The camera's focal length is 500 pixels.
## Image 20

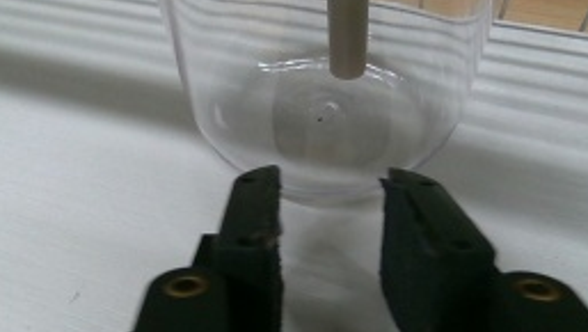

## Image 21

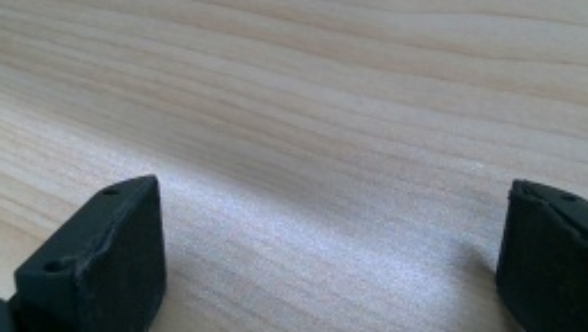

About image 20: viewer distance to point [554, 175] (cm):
13
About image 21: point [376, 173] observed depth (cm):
12
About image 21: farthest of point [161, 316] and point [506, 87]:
point [506, 87]
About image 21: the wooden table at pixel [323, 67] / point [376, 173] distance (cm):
3
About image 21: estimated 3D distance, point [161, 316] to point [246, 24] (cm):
8
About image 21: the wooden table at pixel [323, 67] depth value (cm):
13
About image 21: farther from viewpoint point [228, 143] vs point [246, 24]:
point [246, 24]
